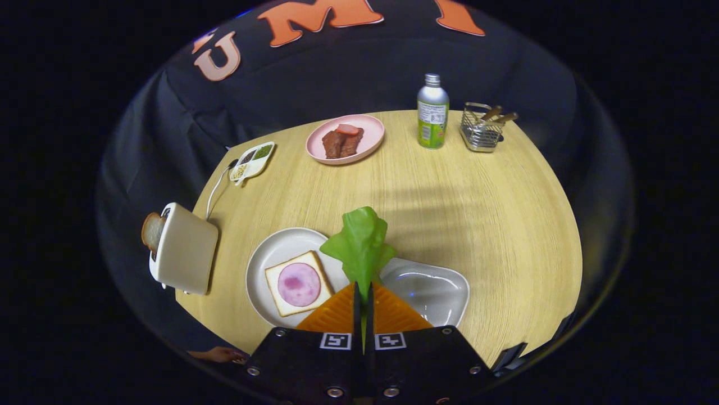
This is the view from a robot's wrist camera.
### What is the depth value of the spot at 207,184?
53.9 centimeters.

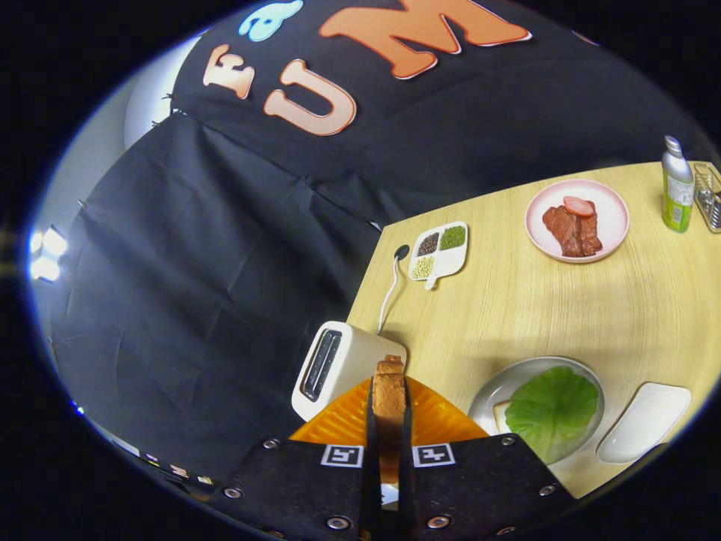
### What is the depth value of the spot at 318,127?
67.1 centimeters.

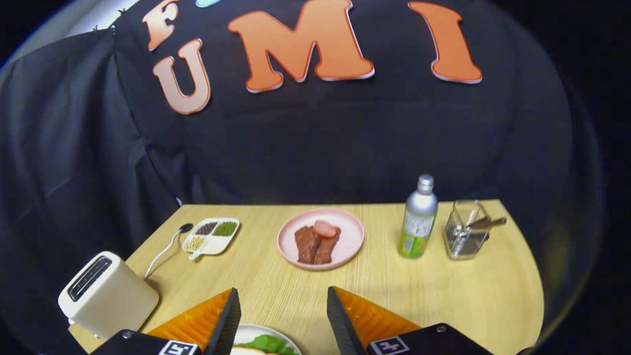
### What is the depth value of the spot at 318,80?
54.8 centimeters.

